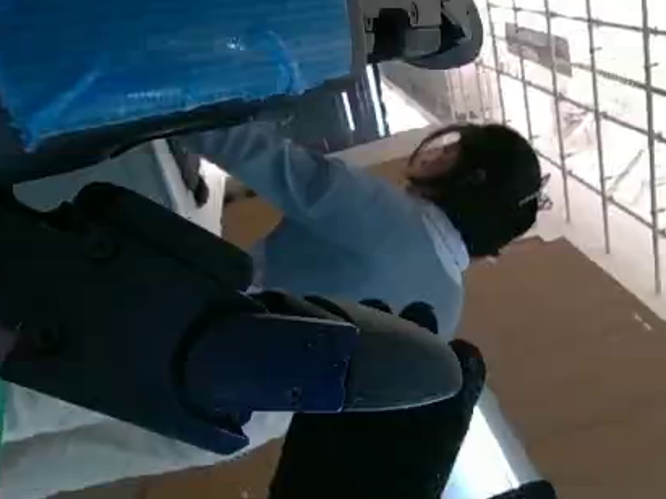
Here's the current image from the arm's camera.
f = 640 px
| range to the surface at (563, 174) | 14.4 ft |
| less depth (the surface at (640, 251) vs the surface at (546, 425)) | the surface at (546, 425) |
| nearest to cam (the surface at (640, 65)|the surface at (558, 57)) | the surface at (640, 65) |
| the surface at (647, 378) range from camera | 8.7 ft |
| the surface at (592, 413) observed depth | 8.3 ft |
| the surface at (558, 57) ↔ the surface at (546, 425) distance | 8.6 ft |
